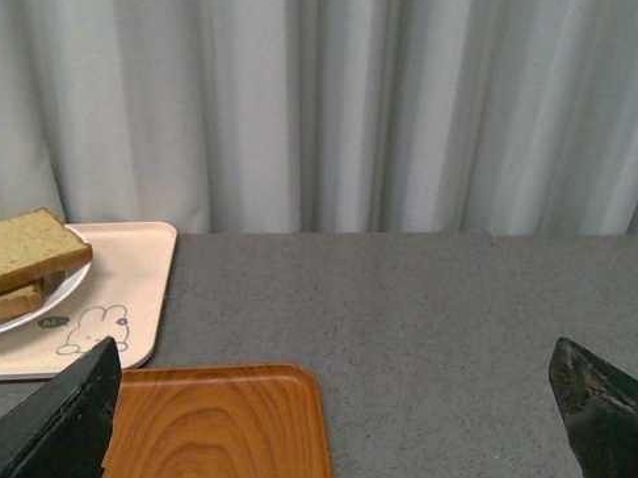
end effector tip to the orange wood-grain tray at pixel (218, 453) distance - 34.4 centimeters
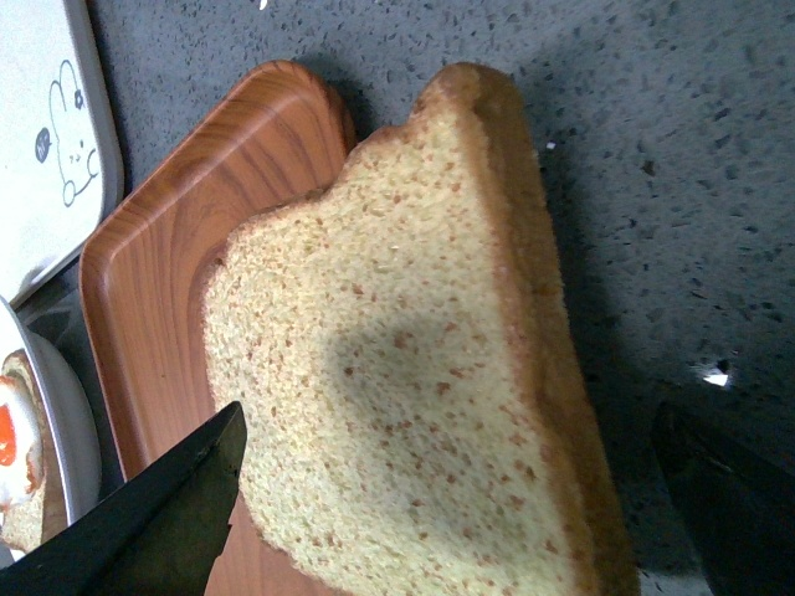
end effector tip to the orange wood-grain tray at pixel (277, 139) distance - 11.1 centimeters
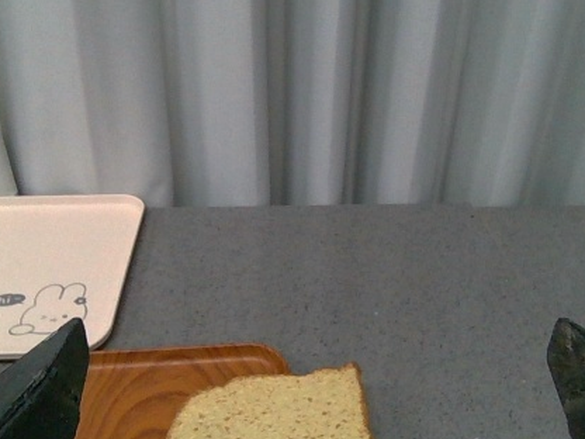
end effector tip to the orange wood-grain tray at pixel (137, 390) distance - 39.0 centimeters
